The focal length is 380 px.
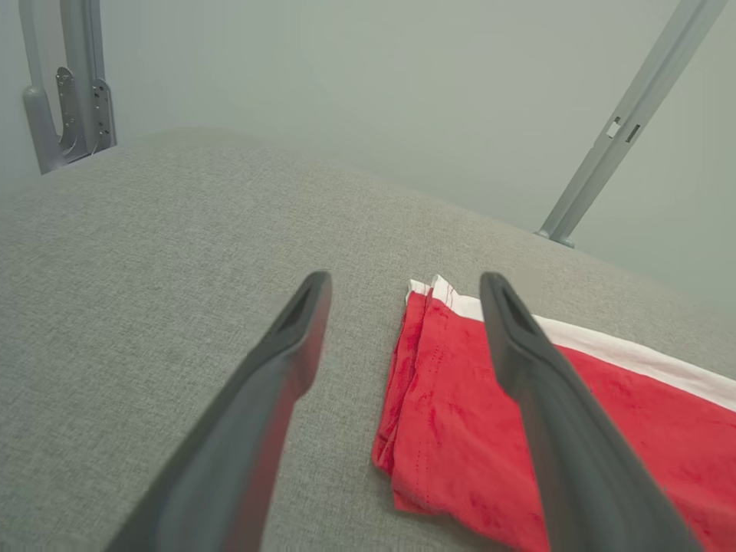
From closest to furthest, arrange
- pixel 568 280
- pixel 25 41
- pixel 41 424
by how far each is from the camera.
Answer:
1. pixel 41 424
2. pixel 568 280
3. pixel 25 41

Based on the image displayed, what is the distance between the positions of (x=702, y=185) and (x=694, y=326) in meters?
0.425

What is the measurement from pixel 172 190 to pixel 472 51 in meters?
0.494

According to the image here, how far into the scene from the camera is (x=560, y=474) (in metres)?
0.061

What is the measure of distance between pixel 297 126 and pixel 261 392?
683 millimetres

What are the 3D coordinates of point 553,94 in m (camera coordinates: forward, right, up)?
(0.573, 0.302, 0.296)

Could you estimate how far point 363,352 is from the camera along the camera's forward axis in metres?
0.232

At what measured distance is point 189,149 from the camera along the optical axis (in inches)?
14.51

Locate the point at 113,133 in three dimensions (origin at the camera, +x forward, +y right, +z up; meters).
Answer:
(0.746, -0.501, 0.282)

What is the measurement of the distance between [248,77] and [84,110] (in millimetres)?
324

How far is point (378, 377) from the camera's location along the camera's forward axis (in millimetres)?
222

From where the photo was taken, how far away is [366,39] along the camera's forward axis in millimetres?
573

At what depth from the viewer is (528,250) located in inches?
15.41

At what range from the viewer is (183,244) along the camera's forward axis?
263 mm

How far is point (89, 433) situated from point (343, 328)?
134 millimetres

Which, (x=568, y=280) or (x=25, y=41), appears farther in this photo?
(x=25, y=41)

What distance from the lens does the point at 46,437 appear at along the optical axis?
6.35 inches

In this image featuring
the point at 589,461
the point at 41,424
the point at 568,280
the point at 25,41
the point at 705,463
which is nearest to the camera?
the point at 589,461

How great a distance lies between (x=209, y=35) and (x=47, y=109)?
28.8 cm

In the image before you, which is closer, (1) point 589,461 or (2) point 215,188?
(1) point 589,461

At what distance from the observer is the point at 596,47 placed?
52.2 cm

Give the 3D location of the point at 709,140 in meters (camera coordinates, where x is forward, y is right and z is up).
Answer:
(0.573, 0.584, 0.231)

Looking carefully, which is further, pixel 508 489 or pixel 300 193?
pixel 300 193
